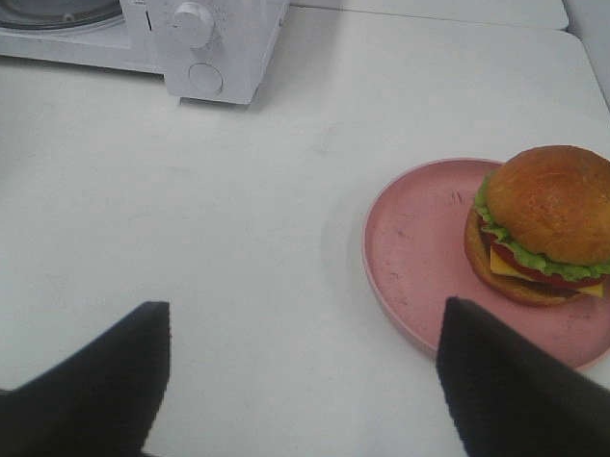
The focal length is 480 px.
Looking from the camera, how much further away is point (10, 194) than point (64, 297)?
Approximately 2.5in
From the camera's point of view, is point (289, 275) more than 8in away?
Yes
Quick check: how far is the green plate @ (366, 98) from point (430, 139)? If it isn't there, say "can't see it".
can't see it
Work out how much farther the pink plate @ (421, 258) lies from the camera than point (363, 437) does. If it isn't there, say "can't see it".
Approximately 3.3in
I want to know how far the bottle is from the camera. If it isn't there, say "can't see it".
can't see it
